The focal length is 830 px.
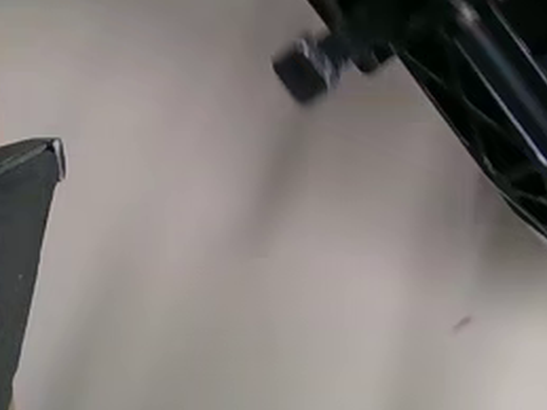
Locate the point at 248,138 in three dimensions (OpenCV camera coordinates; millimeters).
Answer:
(-7, -19, 228)

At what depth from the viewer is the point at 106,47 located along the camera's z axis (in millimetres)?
259

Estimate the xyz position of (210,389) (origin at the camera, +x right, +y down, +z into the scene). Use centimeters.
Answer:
(-1.4, 4.0, 19.2)

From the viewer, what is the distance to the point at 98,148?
236 mm

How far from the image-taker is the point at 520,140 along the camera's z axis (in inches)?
6.17

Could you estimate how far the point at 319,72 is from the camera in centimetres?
17.1

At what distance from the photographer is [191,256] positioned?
0.211m

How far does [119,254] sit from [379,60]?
0.287ft

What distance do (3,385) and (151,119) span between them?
155 mm

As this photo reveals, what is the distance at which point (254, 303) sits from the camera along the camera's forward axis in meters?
0.201

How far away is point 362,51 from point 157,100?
92 millimetres

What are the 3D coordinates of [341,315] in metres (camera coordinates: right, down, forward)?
(0.016, 0.025, 0.196)

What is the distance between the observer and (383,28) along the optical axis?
0.530 feet

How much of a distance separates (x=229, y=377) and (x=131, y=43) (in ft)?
0.377

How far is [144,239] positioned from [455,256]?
78mm

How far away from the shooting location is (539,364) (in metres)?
0.181

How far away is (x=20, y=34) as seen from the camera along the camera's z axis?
270 mm

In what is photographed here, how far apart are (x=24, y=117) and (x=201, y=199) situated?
0.227 feet
